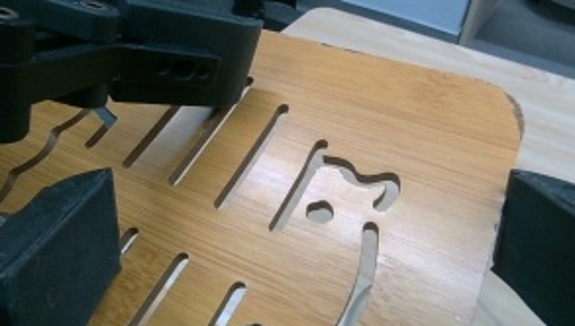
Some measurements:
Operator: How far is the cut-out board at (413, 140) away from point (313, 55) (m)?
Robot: My estimate is 0.037 m.
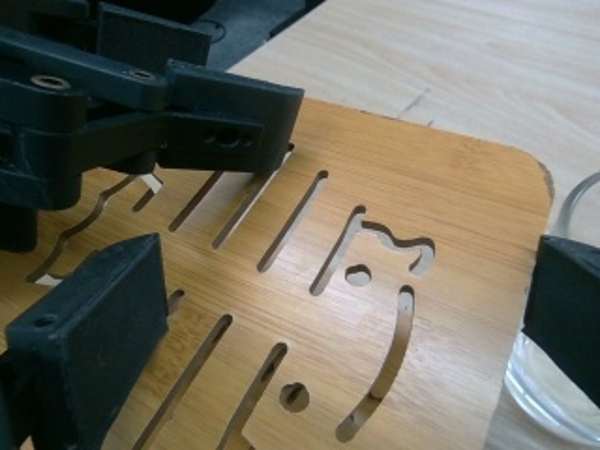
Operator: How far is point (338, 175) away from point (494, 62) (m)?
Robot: My estimate is 0.271 m.
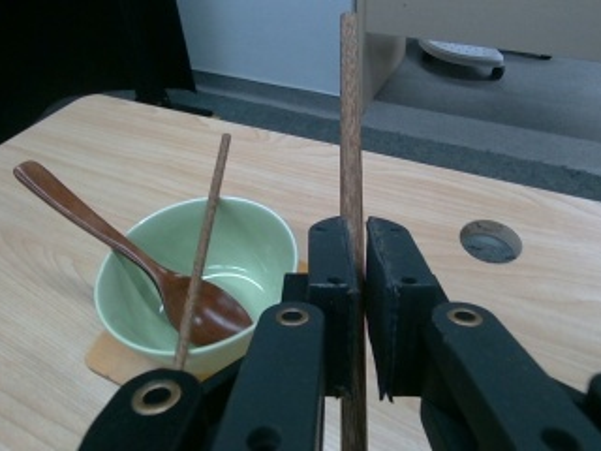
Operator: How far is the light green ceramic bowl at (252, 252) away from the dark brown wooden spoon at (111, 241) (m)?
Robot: My estimate is 0.093 m.
